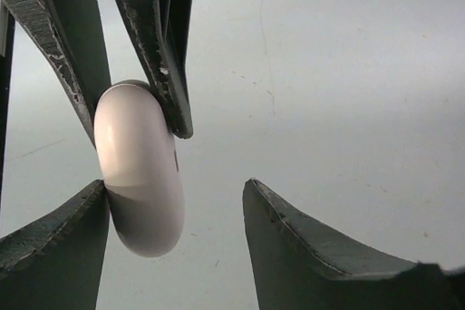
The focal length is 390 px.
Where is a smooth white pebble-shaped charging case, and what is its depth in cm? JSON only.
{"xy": [133, 136], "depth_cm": 12.9}
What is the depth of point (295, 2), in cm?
45.5
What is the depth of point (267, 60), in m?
0.444
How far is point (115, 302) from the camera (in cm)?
40.8
